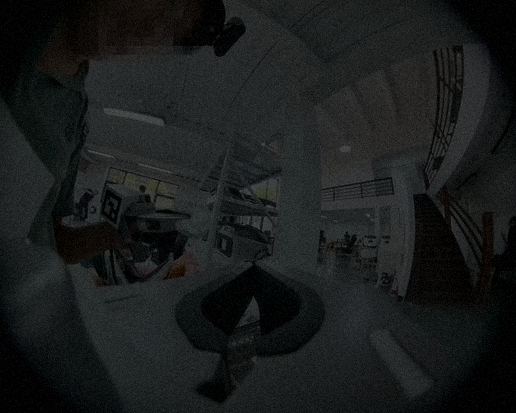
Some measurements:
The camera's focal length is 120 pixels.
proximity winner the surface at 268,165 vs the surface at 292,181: The surface at 292,181.
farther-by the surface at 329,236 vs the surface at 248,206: 562 centimetres.
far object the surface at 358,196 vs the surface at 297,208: The surface at 358,196.
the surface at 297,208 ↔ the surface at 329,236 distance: 734 centimetres.
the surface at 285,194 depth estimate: 87 centimetres.
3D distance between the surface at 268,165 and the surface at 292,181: 42 centimetres.
